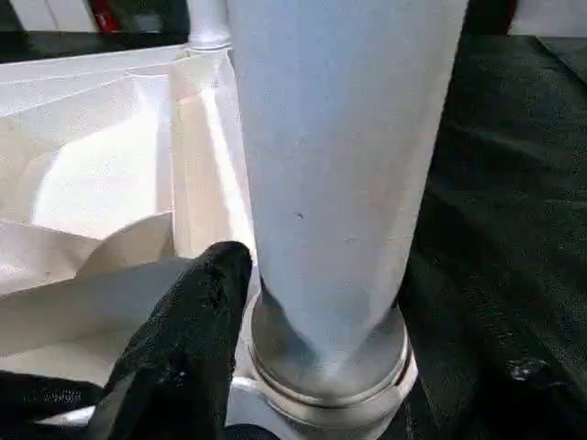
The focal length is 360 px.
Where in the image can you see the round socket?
[330, 376]

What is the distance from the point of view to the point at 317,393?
3.92 inches
